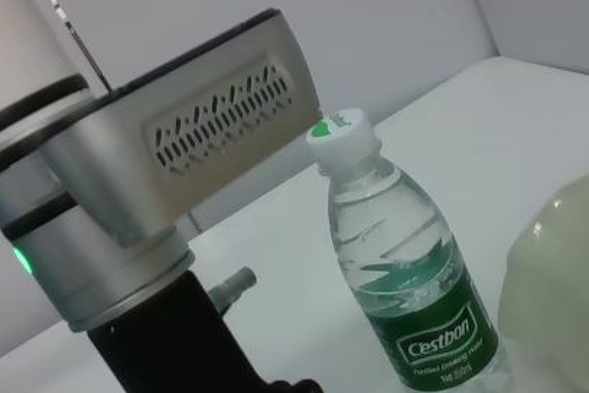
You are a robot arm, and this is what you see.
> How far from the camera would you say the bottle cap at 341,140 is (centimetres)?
The camera is 40.2 centimetres from the bottle cap at 341,140.
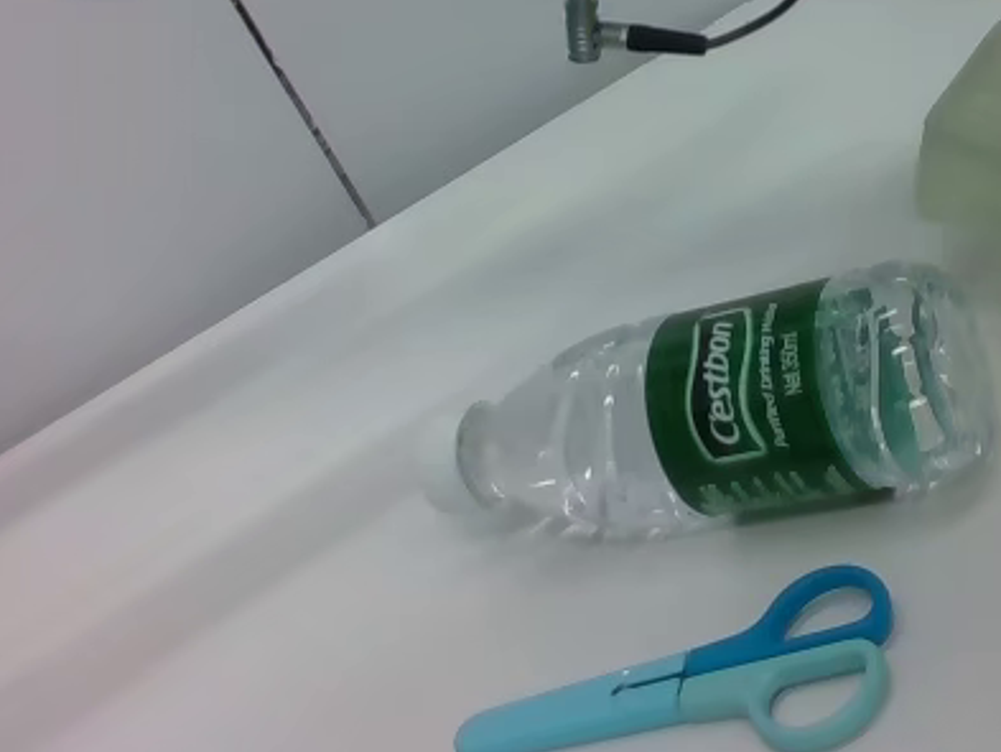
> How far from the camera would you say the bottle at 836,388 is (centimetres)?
The camera is 40.2 centimetres from the bottle at 836,388.
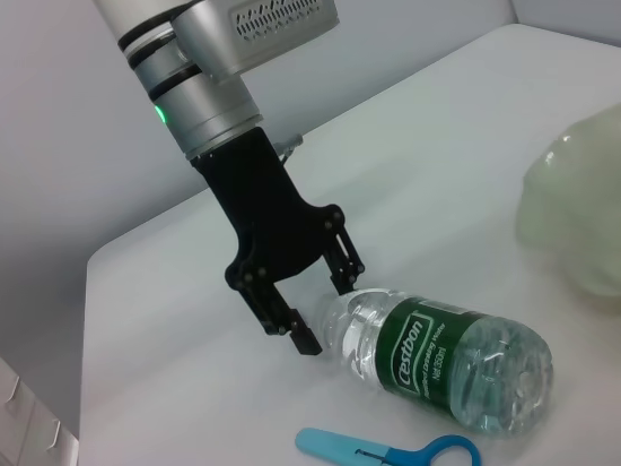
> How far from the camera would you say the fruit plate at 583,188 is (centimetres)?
The camera is 47.6 centimetres from the fruit plate at 583,188.
